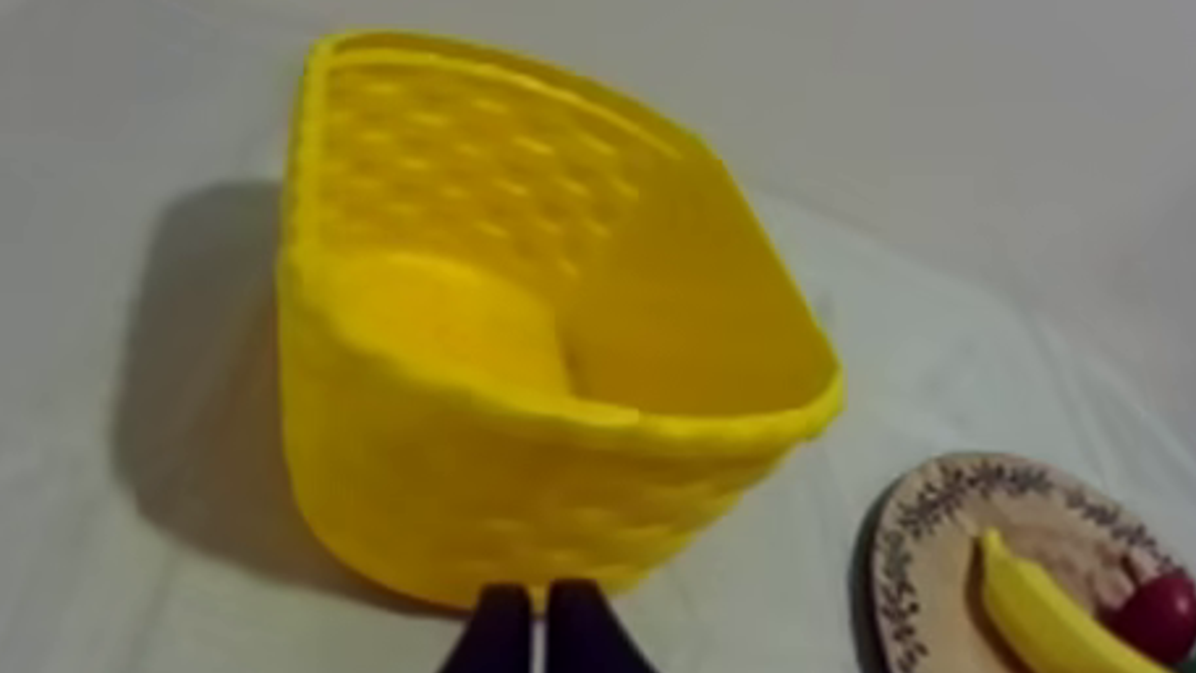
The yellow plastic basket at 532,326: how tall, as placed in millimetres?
around 114 millimeters

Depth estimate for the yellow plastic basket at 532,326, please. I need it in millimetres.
around 492 millimeters

